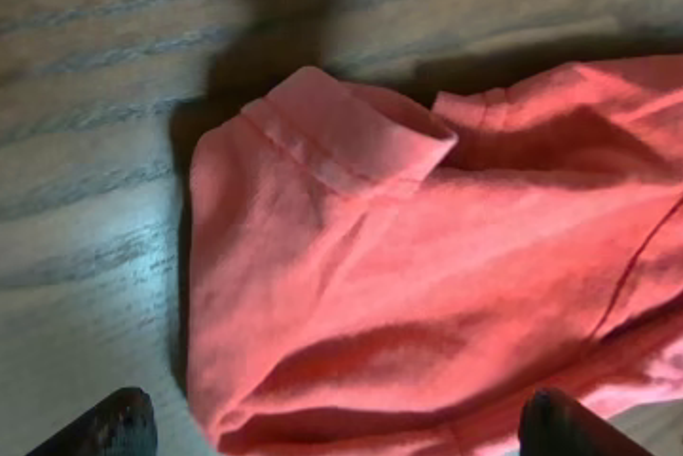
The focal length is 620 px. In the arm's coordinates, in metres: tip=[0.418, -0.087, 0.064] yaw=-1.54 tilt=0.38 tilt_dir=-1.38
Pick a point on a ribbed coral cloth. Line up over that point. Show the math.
Ribbed coral cloth: pixel (634, 232)
Going straight down, the gripper lands at: (260, 280)
Gap right in the picture ≈ 0.133 m
Gap up in the picture ≈ -0.020 m (measured in the arm's xy plane; from this camera angle, the point appears above the landing spot)
Picture right, in the arm's axes = (cos(yaw), sin(yaw)) = (cos(-1.54), sin(-1.54)) = (0.031, -1.000)
Picture up, in the arm's axes = (-sin(yaw), cos(yaw)) = (1.000, 0.031)
Move = gap right × picture right + gap up × picture up = 0.133 × (0.031, -1.000) + (-0.020) × (1.000, 0.031) = (-0.016, -0.134) m
New position = tip + move = (0.418, -0.087) + (-0.016, -0.134) = (0.402, -0.221) m
Distance to move = √((-0.016)² + (-0.134)²) = 0.135 m
Lined up before the move (within 0.02 m)? 0.135 ≥ 0.02, so no
